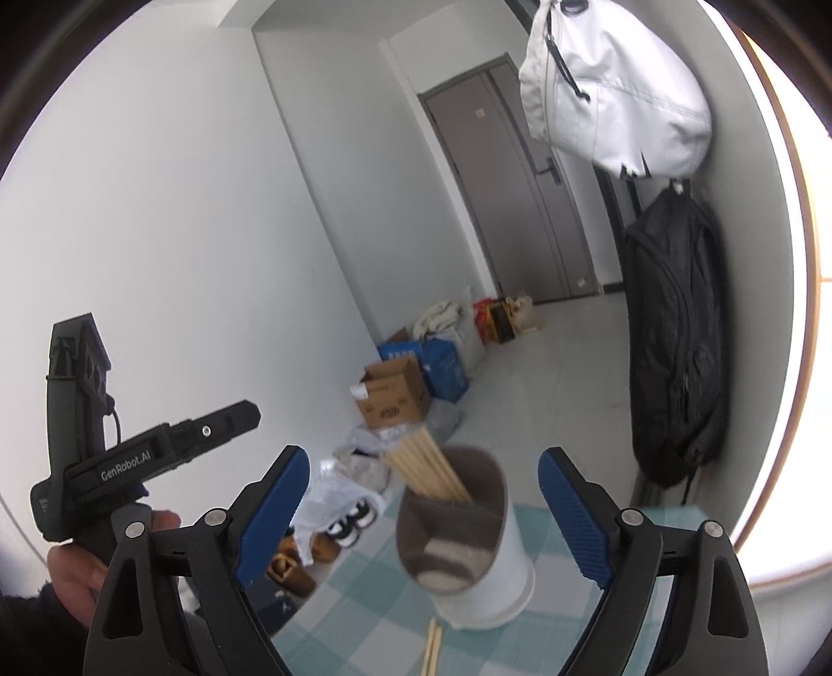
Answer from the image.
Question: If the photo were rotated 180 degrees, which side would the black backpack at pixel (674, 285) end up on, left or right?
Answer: left

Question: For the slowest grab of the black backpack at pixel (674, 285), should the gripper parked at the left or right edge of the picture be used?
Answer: left

